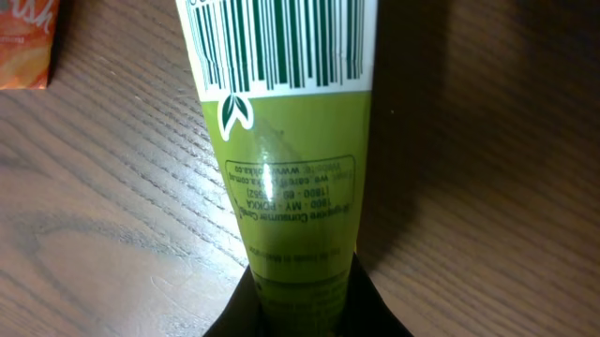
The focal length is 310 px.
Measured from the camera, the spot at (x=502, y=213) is 0.112 meters away.
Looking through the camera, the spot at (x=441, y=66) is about 0.101 meters away.
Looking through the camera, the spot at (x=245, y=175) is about 0.064 meters away.
